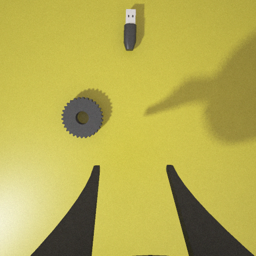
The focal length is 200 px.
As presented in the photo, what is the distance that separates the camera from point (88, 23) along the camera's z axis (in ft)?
0.563

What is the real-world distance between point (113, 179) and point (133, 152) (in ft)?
0.108

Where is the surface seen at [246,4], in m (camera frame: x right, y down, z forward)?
(0.104, -0.108, 0.179)

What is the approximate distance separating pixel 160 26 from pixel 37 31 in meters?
0.109

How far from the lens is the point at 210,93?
0.186m

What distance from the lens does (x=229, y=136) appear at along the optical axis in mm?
192

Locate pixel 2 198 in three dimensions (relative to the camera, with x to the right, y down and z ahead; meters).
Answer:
(-0.122, 0.068, 0.185)

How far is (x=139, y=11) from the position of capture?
0.173 m

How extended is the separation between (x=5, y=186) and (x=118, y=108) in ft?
0.434

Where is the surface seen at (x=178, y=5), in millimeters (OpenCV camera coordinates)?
(43, -107, 175)

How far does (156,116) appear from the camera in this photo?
18.5 cm

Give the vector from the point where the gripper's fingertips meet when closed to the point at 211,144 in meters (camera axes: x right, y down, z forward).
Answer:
(0.076, -0.013, 0.051)

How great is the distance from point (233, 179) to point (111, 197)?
0.392ft

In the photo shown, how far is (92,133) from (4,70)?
0.098 meters

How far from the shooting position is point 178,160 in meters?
0.192

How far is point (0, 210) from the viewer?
18.7 cm

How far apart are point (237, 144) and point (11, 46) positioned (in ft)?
0.742

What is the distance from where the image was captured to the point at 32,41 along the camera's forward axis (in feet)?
0.559

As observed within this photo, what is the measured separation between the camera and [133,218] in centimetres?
19.6
